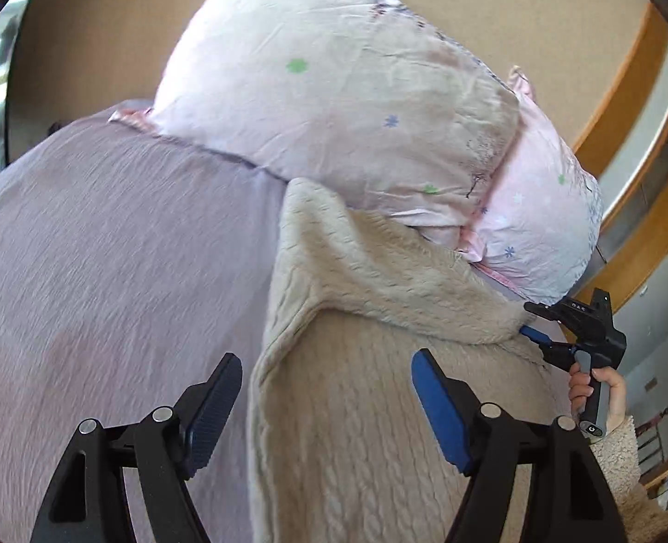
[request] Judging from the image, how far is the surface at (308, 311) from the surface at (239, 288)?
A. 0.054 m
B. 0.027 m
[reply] A. 0.054 m
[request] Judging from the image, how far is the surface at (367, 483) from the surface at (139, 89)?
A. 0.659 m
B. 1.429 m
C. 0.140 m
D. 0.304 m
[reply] A. 0.659 m
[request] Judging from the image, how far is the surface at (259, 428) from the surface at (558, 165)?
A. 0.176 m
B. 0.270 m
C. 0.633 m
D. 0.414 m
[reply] C. 0.633 m
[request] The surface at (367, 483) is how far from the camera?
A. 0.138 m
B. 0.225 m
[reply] A. 0.138 m
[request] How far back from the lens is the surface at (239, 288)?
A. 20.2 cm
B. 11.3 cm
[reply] A. 20.2 cm
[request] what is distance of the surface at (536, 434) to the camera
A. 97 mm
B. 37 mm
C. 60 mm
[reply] C. 60 mm
